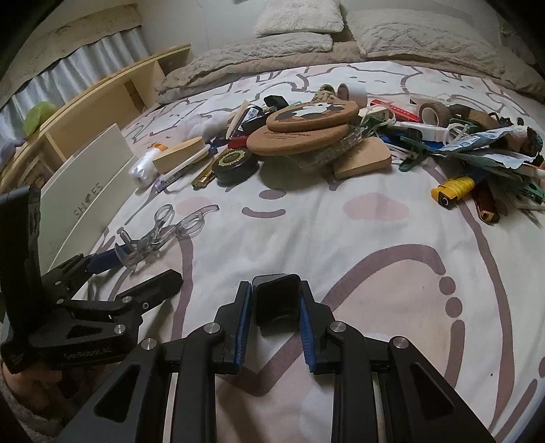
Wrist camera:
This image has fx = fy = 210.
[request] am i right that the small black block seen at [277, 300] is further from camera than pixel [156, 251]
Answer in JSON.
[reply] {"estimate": false}
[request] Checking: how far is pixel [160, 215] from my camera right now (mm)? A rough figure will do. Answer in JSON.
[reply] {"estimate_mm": 208}
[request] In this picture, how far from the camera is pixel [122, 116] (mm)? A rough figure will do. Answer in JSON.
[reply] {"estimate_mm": 807}
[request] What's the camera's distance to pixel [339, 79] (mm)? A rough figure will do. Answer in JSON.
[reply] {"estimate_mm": 373}
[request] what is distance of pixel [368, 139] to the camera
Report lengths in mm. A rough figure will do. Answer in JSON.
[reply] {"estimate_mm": 169}
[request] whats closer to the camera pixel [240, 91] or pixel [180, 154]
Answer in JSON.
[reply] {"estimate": "pixel [180, 154]"}
